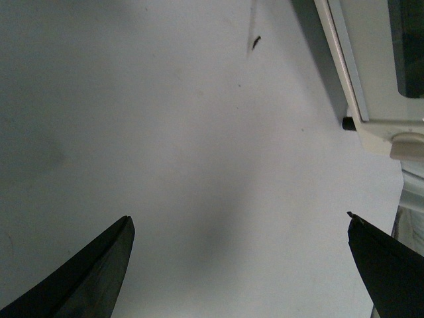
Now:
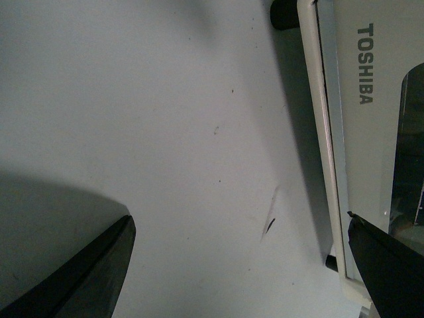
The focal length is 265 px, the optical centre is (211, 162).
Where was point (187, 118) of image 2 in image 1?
out of view
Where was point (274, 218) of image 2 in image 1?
[259, 36]
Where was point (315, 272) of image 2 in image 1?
[331, 130]
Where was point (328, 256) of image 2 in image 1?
[344, 118]
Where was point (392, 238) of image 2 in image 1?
on the gripper
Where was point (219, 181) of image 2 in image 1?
out of view
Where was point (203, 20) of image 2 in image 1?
out of view
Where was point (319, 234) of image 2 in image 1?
[327, 85]
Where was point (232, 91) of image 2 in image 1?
out of view
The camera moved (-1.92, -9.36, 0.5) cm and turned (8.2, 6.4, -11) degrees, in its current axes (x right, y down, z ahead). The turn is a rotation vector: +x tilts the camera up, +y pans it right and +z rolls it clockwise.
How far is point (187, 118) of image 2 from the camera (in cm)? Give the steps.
Same point in image 1: out of view, so can't triangulate
Estimated depth ≈ 10.8 cm
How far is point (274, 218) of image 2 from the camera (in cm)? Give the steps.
Same point in image 1: (259, 36)
Lens distortion: small
Corrected for the turn = (259, 36) rotated by (-8.2, -6.4, 11) degrees = (245, 89)
Parallax in y = 89 - 218 = -129 px
Pixels from centre = 89 - 162 = -73 px
Depth = (focal length · move down - pixels from centre · move ahead) / parallax = (265 · (-9.36) - (-73) · 0.5) / (-129) = (-2480.4 - (-36.5)) / (-129) = -2443.9 / (-129) = 18.9 cm
